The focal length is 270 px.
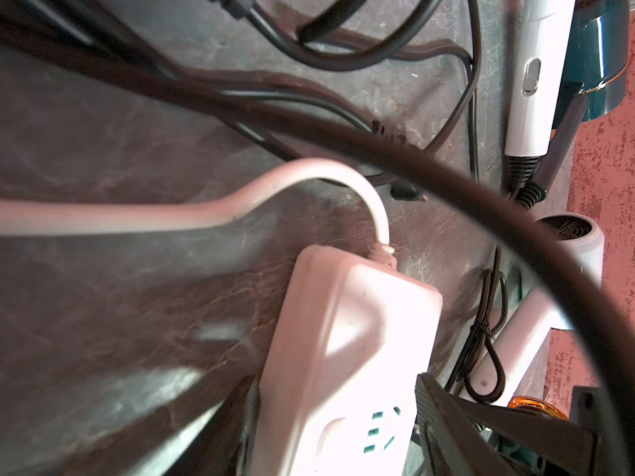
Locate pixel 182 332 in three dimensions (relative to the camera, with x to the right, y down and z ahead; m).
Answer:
(-0.043, 0.028, 0.089)

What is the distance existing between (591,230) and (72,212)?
15.43 inches

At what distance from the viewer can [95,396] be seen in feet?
0.256

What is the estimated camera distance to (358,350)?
0.095 meters

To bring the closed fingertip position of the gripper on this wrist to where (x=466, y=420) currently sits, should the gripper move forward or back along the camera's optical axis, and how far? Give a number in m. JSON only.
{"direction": "back", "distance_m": 0.026}

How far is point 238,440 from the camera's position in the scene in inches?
3.33

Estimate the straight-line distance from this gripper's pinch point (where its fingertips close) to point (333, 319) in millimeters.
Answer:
27

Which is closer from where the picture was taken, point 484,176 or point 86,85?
point 86,85

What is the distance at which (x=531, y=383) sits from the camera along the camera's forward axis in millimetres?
451

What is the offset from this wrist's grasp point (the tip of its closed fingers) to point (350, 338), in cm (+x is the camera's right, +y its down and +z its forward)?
(0.4, -1.8, -0.4)

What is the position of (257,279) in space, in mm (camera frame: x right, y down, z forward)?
(-22, 15, 103)

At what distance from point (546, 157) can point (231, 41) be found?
0.282 metres

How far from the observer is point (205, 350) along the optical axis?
0.094m

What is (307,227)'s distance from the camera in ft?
0.373

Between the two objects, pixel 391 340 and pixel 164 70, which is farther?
pixel 391 340

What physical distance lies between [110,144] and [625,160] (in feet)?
2.394

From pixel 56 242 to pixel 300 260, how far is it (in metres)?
0.066

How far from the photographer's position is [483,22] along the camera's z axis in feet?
0.618

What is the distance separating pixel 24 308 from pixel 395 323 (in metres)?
0.108

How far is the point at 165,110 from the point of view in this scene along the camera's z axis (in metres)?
0.079

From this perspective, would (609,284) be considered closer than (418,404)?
No

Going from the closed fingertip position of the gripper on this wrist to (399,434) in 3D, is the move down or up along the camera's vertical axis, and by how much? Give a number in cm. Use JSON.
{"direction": "down", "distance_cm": 3.4}

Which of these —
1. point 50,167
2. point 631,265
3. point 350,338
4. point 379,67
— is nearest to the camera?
point 50,167

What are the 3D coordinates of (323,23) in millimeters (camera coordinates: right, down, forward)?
(2, -58, 77)

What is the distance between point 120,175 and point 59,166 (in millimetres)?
11

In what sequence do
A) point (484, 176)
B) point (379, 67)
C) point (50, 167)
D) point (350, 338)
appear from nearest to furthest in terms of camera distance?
point (50, 167)
point (350, 338)
point (379, 67)
point (484, 176)

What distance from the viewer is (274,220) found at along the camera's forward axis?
0.104 m
